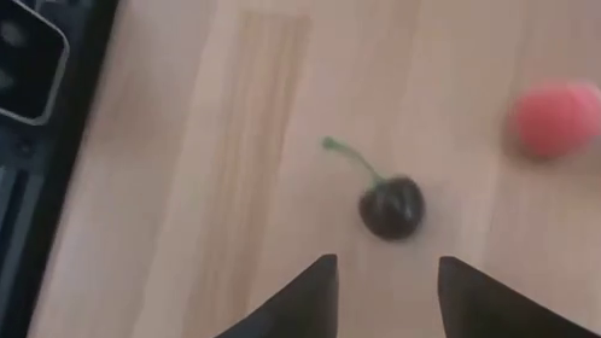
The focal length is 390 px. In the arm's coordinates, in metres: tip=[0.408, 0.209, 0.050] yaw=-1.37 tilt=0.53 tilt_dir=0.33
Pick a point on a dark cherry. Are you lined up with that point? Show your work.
Dark cherry: at (391, 205)
Spot straight below the gripper: (390, 282)
Error right in the image ≈ 0.001 m
Error up in the image ≈ 0.028 m
Image right, in the arm's axes = (cos(yaw), sin(yaw)) = (cos(-1.37), sin(-1.37)) = (0.199, -0.980)
Image up, in the arm's axes = (-sin(yaw), cos(yaw)) = (0.980, 0.199)
Move = error right · image right + error up · image up = 0.001 · (0.199, -0.980) + 0.028 · (0.980, 0.199) = (0.028, 0.005) m
Goal = tip + move = (0.408, 0.209) + (0.028, 0.005) = (0.436, 0.214) m
Distance to move = √(0.028² + 0.005²) = 0.028 m
Lined up (within 0.02 m)? 0.028 ≥ 0.02, so no
